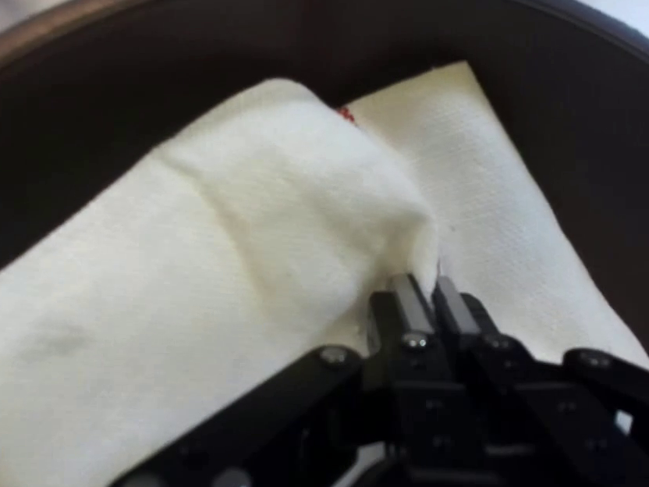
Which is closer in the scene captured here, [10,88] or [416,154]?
[10,88]

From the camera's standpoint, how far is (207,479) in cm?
8.5

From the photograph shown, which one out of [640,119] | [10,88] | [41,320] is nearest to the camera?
[10,88]

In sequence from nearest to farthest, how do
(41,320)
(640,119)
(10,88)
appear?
(10,88), (41,320), (640,119)

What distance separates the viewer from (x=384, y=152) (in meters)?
0.176

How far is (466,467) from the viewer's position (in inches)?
3.27

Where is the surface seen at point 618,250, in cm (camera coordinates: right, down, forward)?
(10.0, 0.2, 19.7)

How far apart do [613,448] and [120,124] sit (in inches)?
5.30

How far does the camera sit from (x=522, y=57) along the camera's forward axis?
16.8cm

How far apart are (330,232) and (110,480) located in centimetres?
9.0

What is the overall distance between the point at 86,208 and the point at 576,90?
0.146 m

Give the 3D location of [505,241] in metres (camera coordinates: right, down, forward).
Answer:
(0.056, -0.001, 0.180)

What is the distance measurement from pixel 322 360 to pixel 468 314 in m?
0.047

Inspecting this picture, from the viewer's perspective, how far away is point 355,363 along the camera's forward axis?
0.119 m

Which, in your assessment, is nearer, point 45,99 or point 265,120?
point 45,99

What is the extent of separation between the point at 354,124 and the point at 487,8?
4.9cm

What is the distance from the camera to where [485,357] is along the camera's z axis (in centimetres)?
12.6

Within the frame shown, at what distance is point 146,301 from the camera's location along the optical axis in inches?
6.21

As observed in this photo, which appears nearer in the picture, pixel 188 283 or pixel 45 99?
pixel 45 99

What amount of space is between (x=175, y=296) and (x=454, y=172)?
0.092m

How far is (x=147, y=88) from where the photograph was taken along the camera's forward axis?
15.0cm

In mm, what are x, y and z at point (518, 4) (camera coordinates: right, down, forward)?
(52, -64, 156)

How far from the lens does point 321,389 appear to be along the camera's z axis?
0.108m
